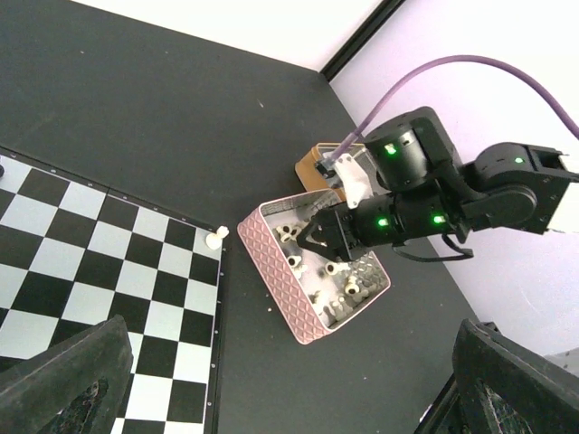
Estimate the distance from the camera to the point at <283, 141>. Measure in millimeters. A rough figure will do. Return JSON.
=> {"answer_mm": 624}
I need to know: is the point at <118, 230> over 700 millimeters from the camera? Return JSON.
=> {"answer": false}
How far is the point at <283, 141> from the point at <337, 112>? Measure in millimeters. A rough figure will do. Return JSON.
=> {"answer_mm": 270}
I'm wondering how far the point at <79, 65> is from the point at <160, 361>. Measure in millimeters. A rough figure will do. Return JSON.
=> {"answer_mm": 364}
